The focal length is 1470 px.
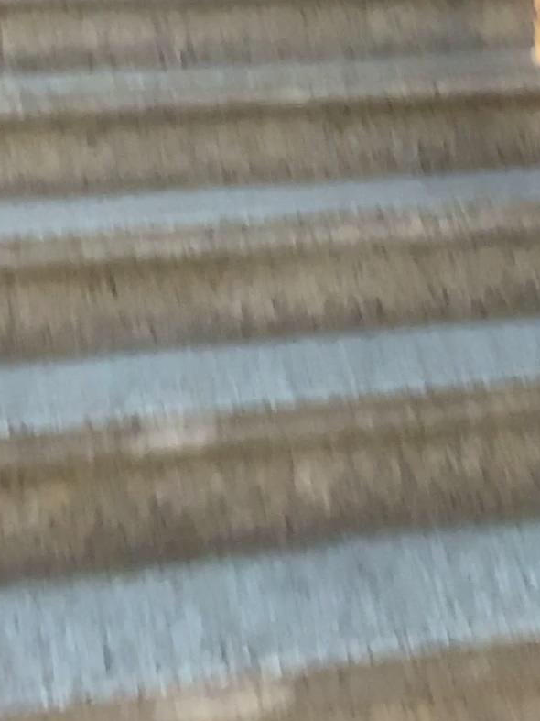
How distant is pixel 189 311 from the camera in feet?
6.37

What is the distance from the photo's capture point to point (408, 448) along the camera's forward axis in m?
1.75

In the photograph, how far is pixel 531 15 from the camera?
2.35 meters

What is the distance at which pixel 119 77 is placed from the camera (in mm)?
2194

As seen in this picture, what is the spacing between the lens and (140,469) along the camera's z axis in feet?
5.52

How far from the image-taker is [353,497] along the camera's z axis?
1.74 m

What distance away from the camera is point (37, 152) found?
220 cm

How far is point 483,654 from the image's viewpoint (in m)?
1.48

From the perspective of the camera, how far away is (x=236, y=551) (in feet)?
5.61

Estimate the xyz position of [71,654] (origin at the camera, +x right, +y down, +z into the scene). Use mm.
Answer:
(-187, 278, 1450)
